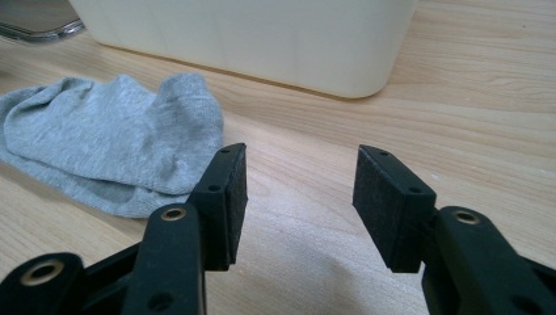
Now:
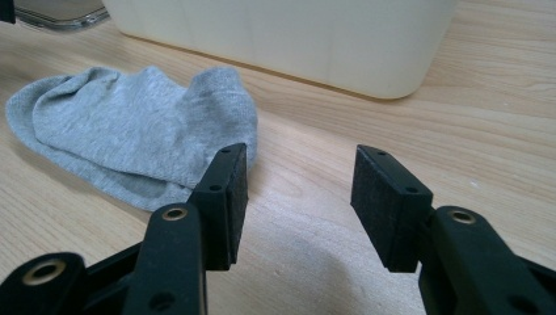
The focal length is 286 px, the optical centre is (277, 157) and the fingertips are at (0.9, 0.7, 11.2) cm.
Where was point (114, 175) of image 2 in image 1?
[85, 182]
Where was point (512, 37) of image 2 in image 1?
[475, 34]
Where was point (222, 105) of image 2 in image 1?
[187, 110]
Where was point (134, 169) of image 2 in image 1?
[103, 176]
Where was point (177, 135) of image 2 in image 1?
[145, 141]
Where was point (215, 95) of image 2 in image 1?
[181, 100]
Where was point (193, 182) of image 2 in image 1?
[160, 186]
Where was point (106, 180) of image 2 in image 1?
[77, 187]
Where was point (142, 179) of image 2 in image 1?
[113, 185]
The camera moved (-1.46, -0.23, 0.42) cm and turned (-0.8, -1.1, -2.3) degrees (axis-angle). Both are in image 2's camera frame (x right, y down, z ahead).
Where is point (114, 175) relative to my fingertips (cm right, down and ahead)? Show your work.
Same point in image 1: (85, 182)
Lens distortion: small
Corrected for the turn = (85, 182) rotated by (0.8, 1.1, 2.3) degrees = (92, 170)
Shift in x = 92 - 114 = -22 px
Pixels from centre = 92 - 277 = -185 px
Depth = (focal length * move right - pixels from centre * move ahead) / shift = (286 * (-1.46) - (-185) * 0.42) / (-22) = (-417.56 - (-77.7)) / (-22) = -339.86 / (-22) = 15.4 cm
Right of the camera = (x - centre x) * depth / focal length = (114 - 277) * 15.4 / 286 = -8.8 cm
Down from the camera = (y - centre y) * depth / focal length = (175 - 157) * 15.4 / 286 = 1.0 cm
Offset = (right, down, depth) - fingertips = (-8.8, 1.0, 15.4) - (0.9, 0.7, 11.2) = (-9.7, 0.3, 4.2) cm
If I closed now, would that point be between the fingertips? no
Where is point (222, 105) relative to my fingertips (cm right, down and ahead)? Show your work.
Same point in image 1: (187, 110)
Lens distortion: small
Corrected for the turn = (187, 110) rotated by (0.8, 1.1, 2.3) degrees = (195, 103)
Shift in x = 195 - 222 = -27 px
Pixels from centre = 195 - 277 = -82 px
Depth = (focal length * move right - pixels from centre * move ahead) / shift = (286 * (-1.46) - (-82) * 0.42) / (-27) = (-417.56 - (-34.44)) / (-27) = -383.12 / (-27) = 14.2 cm
Right of the camera = (x - centre x) * depth / focal length = (222 - 277) * 14.2 / 286 = -2.7 cm
Down from the camera = (y - centre y) * depth / focal length = (105 - 157) * 14.2 / 286 = -2.6 cm
Offset = (right, down, depth) - fingertips = (-2.7, -2.6, 14.2) - (0.9, 0.7, 11.2) = (-3.6, -3.3, 3.0) cm
If I closed now, would that point be between the fingertips? no
